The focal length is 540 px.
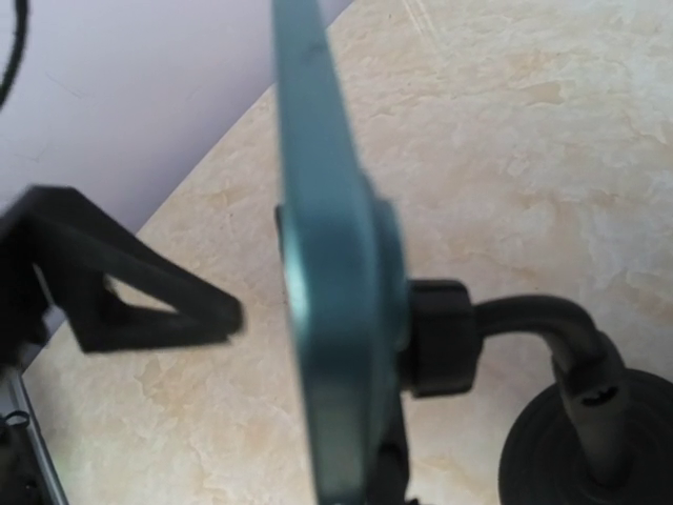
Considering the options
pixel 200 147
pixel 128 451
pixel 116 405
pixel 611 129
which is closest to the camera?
pixel 611 129

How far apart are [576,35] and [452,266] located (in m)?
0.246

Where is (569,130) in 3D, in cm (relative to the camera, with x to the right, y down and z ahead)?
(17.6, -9.0, 37.1)

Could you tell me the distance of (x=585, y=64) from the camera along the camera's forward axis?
0.400m

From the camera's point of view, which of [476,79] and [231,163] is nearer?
[476,79]

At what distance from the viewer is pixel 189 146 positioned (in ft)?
2.094

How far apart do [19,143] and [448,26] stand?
1.524 feet

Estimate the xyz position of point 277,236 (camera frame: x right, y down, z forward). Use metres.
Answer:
(-0.047, -0.014, 0.465)

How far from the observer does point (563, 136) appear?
0.372 m

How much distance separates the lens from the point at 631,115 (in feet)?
1.151

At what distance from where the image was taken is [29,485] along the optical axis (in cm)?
42.4

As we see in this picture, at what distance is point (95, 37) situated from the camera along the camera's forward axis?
523mm

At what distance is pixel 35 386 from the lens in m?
0.529

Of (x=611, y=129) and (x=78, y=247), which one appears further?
(x=611, y=129)

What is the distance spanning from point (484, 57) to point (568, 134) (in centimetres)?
13.6

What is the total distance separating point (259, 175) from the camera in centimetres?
53.1

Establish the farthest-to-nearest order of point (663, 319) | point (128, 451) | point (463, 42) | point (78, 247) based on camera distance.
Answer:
point (463, 42)
point (128, 451)
point (663, 319)
point (78, 247)

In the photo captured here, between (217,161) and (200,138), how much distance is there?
0.247ft

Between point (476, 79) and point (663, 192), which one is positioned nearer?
point (663, 192)

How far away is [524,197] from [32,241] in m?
0.307

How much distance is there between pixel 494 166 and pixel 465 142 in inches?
1.58

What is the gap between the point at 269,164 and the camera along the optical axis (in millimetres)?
532

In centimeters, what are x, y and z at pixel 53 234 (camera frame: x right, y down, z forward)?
(-9.0, -0.6, 16.1)
